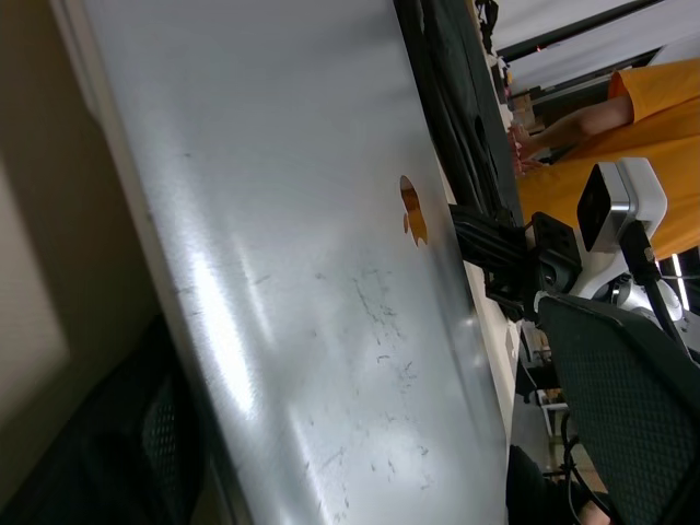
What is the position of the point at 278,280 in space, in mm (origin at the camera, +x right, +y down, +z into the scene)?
(-12, 3, 74)

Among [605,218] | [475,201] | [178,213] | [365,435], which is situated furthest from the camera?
[475,201]

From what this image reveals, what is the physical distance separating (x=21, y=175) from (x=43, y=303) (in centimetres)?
2.1

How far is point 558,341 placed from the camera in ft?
0.306

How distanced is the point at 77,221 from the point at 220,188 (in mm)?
30

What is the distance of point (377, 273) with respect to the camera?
10.7cm

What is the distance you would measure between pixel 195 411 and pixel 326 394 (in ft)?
0.075

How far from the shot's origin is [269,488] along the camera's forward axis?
2.57 inches

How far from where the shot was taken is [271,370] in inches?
2.74

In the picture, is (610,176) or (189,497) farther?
(610,176)

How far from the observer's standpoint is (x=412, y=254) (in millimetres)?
143

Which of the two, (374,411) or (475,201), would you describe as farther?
(475,201)

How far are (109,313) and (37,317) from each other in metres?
0.011

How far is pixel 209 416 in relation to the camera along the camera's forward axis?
0.066 metres

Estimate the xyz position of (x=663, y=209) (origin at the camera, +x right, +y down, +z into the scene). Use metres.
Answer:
(0.164, -0.027, 0.224)

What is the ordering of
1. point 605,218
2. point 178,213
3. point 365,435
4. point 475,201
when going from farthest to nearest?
point 475,201
point 605,218
point 365,435
point 178,213

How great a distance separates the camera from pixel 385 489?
8.7cm

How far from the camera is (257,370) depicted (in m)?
0.068

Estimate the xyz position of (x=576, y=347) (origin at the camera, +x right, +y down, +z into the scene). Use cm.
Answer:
(4.5, 1.7, 8.5)

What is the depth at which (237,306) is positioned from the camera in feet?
0.218

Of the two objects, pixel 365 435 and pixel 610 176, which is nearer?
pixel 365 435

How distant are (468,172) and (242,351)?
0.329 m

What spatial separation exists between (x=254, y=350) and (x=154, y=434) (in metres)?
0.018
